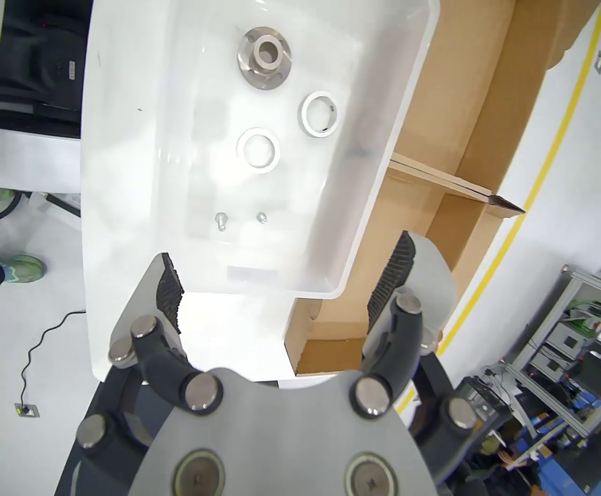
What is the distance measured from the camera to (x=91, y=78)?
20.0 cm

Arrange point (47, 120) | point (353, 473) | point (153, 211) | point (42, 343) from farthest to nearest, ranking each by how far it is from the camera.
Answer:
point (42, 343) → point (47, 120) → point (153, 211) → point (353, 473)

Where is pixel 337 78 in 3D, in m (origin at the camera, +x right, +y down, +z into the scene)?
(0.058, -0.189, 0.259)

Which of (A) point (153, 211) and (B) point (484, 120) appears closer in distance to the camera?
(A) point (153, 211)

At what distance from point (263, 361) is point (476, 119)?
53.0 cm

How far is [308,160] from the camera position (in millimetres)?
286

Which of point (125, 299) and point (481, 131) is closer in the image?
point (125, 299)

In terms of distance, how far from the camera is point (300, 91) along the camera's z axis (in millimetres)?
254

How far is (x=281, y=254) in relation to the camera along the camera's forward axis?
32.5 cm

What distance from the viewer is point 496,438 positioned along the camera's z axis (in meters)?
1.978

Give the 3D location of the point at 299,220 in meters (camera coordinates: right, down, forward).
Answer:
(0.014, -0.027, 0.313)

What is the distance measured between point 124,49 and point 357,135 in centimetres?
24.5

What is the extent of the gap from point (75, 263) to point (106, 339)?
0.828 metres

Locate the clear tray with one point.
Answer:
(403, 107)

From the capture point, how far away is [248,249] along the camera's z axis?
308 millimetres

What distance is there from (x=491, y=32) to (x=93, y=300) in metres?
0.653

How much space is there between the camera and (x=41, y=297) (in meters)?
0.903

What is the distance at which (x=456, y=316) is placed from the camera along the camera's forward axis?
1729mm
